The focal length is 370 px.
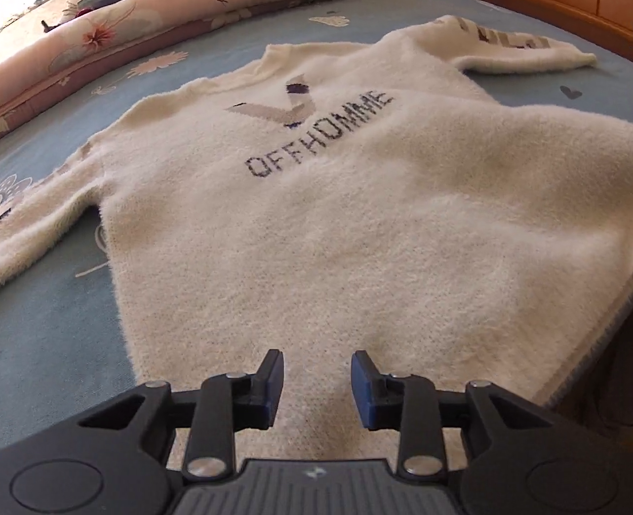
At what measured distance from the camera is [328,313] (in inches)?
8.36

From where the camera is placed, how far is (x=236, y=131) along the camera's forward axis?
0.37m

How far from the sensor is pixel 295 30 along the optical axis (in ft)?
2.19

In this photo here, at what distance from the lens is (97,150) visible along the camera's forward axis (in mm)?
385

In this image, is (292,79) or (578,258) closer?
(578,258)

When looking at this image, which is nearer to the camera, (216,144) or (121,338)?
(121,338)

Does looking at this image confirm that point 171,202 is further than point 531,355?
Yes

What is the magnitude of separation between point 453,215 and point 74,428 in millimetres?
249

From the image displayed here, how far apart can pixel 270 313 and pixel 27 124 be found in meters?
0.93

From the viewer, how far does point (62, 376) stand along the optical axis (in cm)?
20.9

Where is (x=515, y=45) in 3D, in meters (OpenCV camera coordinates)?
(0.351, -0.379, 0.501)

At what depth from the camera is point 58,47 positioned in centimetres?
62.5

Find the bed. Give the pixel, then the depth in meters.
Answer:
(23, 359), 0.221 meters

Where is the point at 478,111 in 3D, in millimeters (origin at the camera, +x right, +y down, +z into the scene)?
(137, -124, 274)

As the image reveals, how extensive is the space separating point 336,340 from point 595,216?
229 millimetres

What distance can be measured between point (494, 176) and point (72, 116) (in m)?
0.73

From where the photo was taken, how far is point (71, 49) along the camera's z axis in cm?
64.6

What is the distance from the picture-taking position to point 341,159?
0.31 m

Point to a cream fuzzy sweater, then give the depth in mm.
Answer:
(344, 214), 261 mm
